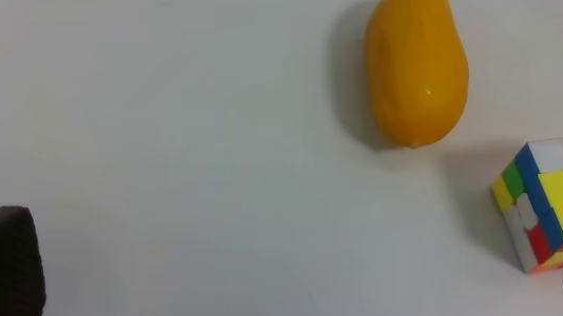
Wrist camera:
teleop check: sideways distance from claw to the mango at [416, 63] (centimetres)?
Just about 5.1 centimetres right.

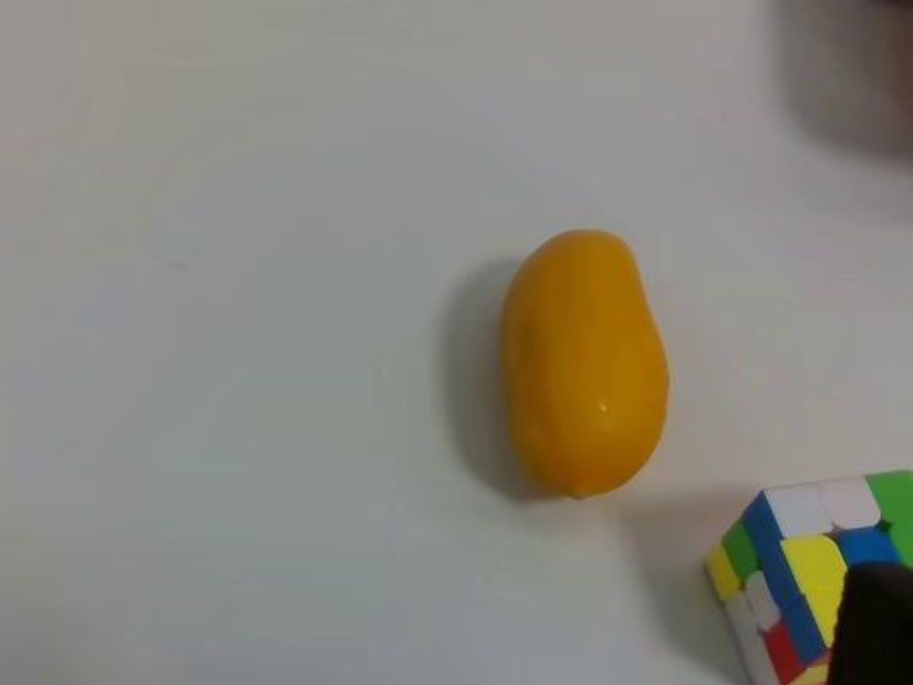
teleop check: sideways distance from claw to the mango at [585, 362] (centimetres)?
Just about 5.1 centimetres right.

